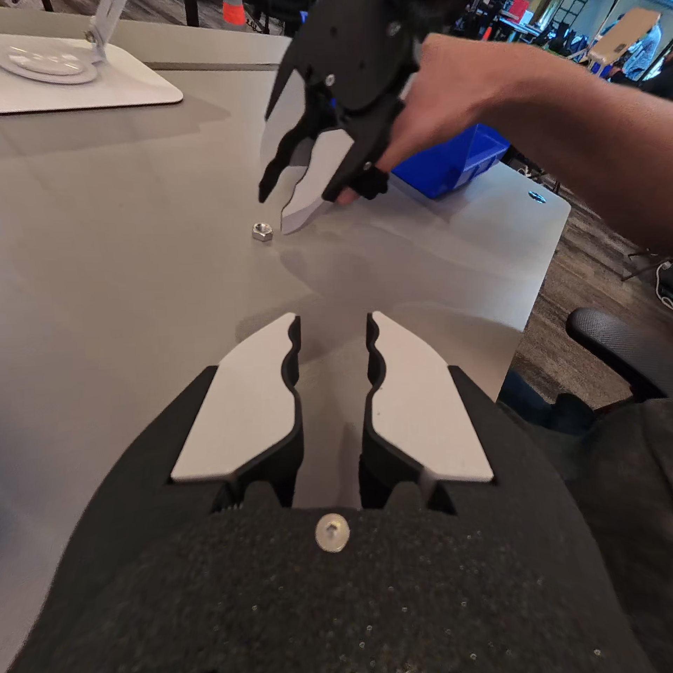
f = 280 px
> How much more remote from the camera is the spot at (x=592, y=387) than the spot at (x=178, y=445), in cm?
128.7 centimetres.
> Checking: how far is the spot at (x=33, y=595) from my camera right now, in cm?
Around 10.8 centimetres.
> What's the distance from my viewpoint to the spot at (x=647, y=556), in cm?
Estimated at 16.2 centimetres.
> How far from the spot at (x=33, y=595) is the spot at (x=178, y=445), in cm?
My estimate is 11.4 centimetres.
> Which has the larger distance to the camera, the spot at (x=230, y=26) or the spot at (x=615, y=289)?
Probably the spot at (x=615, y=289).
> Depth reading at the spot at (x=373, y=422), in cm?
Approximately 7.4 centimetres.
